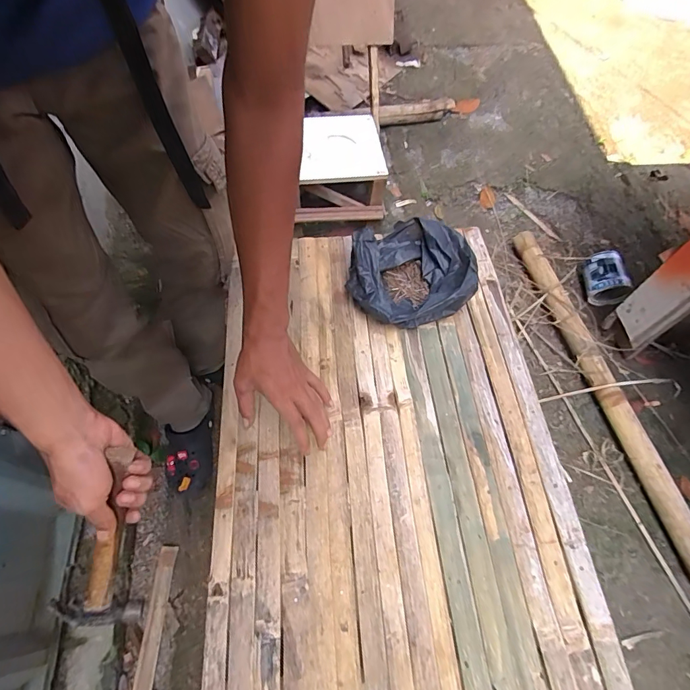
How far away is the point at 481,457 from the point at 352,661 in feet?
0.952

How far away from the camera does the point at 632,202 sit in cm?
144.8

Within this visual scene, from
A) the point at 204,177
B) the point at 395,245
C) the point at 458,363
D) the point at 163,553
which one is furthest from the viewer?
the point at 163,553

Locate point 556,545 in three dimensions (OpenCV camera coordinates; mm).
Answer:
(269, 255, 522)

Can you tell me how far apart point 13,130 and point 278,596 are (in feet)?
1.916

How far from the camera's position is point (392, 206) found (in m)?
1.375

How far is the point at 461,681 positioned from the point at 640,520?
29.44 inches

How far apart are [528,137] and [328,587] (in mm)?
1681

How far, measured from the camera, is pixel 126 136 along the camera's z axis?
0.512 m

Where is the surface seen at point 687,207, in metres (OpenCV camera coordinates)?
(1.164, -0.468, 1.398)

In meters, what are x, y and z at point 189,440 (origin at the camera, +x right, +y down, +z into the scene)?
(-0.351, 0.217, 0.929)

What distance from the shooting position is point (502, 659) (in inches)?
18.39

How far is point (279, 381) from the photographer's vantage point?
1.614 feet

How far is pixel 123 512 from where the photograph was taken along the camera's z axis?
427 mm

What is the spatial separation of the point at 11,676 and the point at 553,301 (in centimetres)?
137.4

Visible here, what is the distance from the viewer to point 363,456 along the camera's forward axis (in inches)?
22.29

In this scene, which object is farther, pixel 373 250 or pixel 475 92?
pixel 475 92

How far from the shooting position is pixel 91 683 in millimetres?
729

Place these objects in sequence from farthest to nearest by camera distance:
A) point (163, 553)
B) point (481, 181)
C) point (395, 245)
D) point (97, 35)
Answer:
1. point (481, 181)
2. point (163, 553)
3. point (395, 245)
4. point (97, 35)

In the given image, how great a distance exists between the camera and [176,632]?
2.703 ft

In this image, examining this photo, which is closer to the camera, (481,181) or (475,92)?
(481,181)

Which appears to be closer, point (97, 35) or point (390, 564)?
point (97, 35)

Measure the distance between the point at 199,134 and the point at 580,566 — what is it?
74.9cm
